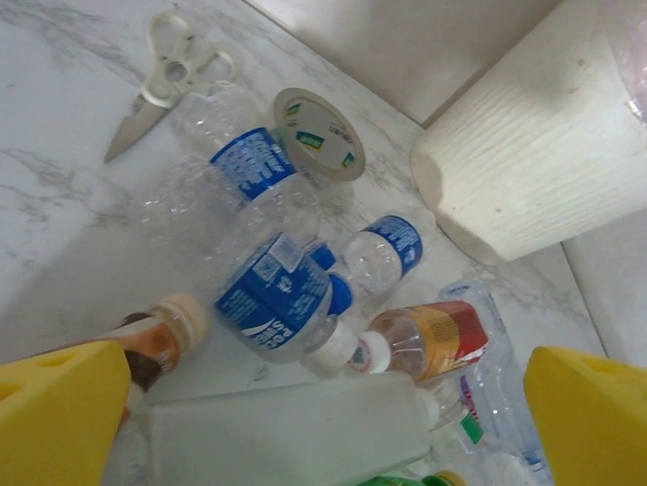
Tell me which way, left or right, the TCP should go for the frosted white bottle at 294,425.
left
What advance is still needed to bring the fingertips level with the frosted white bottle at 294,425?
Estimated 5.6 centimeters.
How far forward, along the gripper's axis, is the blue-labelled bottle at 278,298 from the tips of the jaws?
About 11.3 centimeters along the axis.
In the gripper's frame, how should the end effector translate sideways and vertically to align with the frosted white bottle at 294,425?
Go 1.6 centimeters to the left and 10.2 centimeters down.
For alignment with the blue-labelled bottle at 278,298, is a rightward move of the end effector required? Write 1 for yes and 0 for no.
0
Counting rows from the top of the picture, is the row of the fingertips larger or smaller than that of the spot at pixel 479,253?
The row number is larger for the fingertips.
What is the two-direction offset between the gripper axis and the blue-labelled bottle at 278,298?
Aligning the claw with the blue-labelled bottle at 278,298 in the tool frame takes 2.8 centimeters to the left and 6.7 centimeters down.
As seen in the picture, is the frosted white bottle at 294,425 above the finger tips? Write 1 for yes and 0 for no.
0.
